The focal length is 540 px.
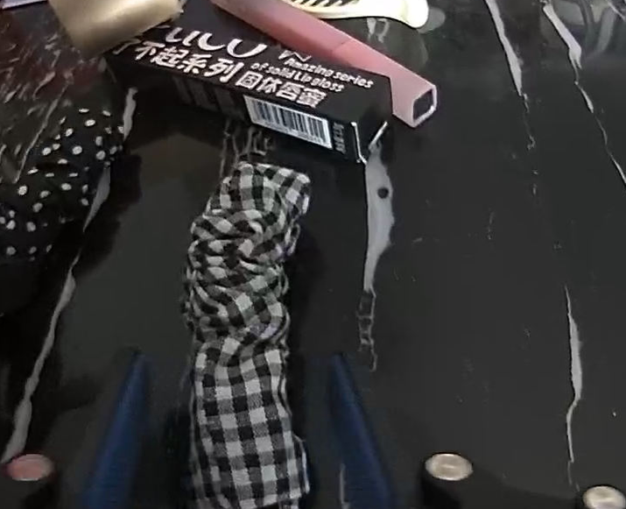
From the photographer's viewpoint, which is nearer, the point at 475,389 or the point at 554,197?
the point at 475,389

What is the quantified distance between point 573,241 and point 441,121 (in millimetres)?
62

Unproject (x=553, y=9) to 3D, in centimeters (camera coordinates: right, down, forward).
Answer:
(11.3, -10.7, 20.9)

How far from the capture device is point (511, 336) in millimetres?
134

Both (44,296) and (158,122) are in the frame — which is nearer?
(44,296)

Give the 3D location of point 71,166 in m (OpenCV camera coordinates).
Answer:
(-0.079, -0.029, 0.164)

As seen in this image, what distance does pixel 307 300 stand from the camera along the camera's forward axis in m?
0.147

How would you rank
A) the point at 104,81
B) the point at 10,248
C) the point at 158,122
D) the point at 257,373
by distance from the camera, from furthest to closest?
the point at 104,81, the point at 158,122, the point at 10,248, the point at 257,373

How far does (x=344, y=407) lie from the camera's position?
0.337ft

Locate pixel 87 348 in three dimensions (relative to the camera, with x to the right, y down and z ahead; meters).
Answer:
(-0.065, 0.028, 0.146)

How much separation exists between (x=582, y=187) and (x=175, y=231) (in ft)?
0.429

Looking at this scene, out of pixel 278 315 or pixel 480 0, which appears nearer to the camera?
pixel 278 315

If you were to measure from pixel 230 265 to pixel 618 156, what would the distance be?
0.439 feet

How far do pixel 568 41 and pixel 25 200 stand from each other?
21.7 cm

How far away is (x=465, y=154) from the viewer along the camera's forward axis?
0.169m

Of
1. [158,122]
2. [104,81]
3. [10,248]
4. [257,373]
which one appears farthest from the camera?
[104,81]

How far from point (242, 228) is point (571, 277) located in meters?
0.092

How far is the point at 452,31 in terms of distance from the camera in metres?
0.206

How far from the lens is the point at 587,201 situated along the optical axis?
0.153 m

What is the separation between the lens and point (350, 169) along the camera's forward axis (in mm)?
171

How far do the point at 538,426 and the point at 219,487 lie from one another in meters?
0.077

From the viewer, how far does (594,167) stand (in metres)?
0.160

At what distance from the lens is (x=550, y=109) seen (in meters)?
0.176
